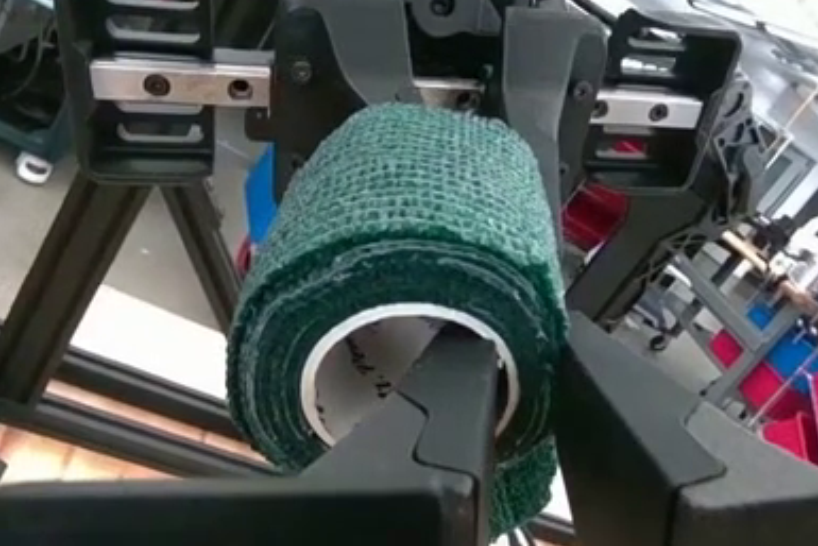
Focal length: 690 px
In order to align with the green wrap at (402, 236), should the arm translate left or right? Reply in plain English.
=> I'm going with left.
Give the distance from the end effector fingertips to the white core at (360, 362). (Unit: mm) Reply in plain English.
=> It's 30 mm.
How much should the hand move up or down, in its own frame, to line up with the green wrap at (402, 236) (mm)? Reply in plain English.
=> That's 25 mm up, gripper frame.
